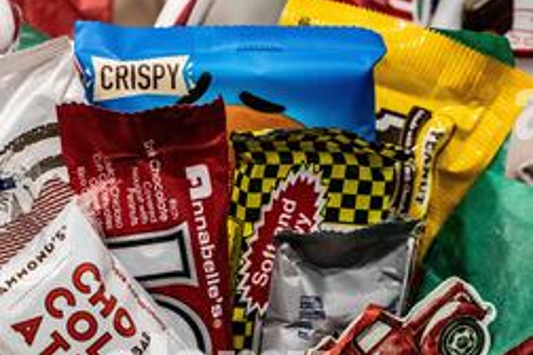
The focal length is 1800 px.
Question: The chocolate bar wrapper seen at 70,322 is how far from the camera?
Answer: Roughly 555 mm from the viewpoint.

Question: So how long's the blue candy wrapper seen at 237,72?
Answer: It comes to about 96 mm.

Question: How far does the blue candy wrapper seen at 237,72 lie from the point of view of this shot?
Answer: It's roughly 583 mm from the lens.

